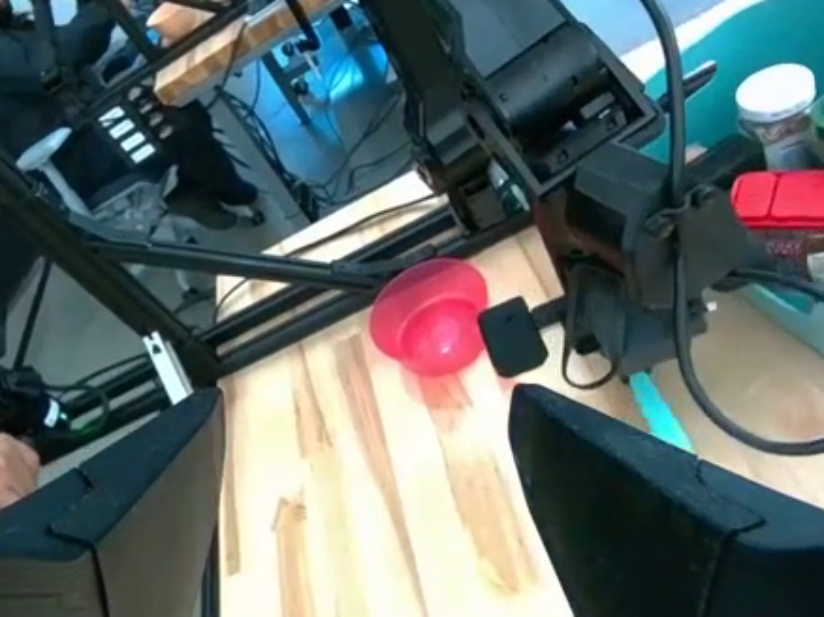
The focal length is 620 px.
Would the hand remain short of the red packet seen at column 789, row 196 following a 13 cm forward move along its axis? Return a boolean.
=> true
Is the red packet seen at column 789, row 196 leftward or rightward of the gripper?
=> right
